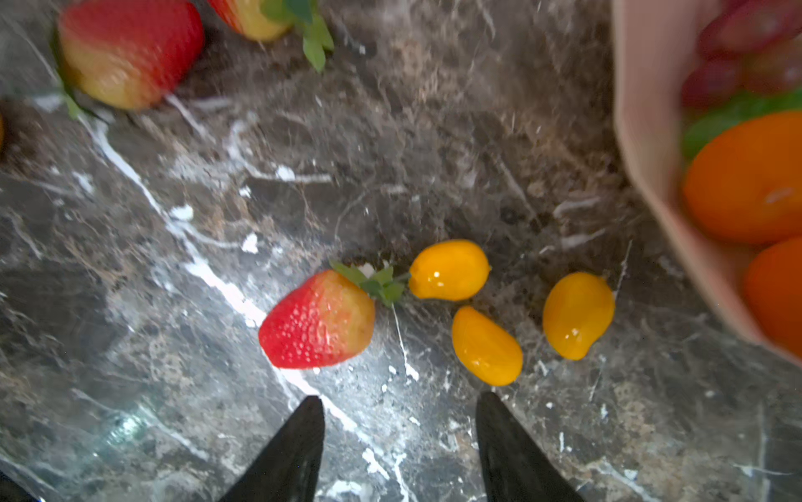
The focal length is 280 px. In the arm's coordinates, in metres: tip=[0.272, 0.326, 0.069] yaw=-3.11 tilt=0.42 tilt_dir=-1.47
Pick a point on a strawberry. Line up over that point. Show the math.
Strawberry: pixel (315, 330)
Where the gripper would land: (400, 342)
Gap right in the image ≈ -0.035 m
Gap up in the image ≈ 0.017 m
Image right, in the arm's axes = (cos(yaw), sin(yaw)) = (cos(-3.11), sin(-3.11)) = (-1.000, -0.032)
Image up, in the arm's axes = (-sin(yaw), cos(yaw)) = (0.032, -1.000)
Move = gap right * image right + gap up * image up = -0.035 * (-1.000, -0.032) + 0.017 * (0.032, -1.000) = (0.036, -0.016) m
Goal = tip + move = (0.272, 0.326) + (0.036, -0.016) = (0.308, 0.310) m
Distance to move = sqrt(0.036^2 + (-0.016)^2) = 0.039 m
Lined up before the move (within 0.02 m)? 0.039 >= 0.02, so no
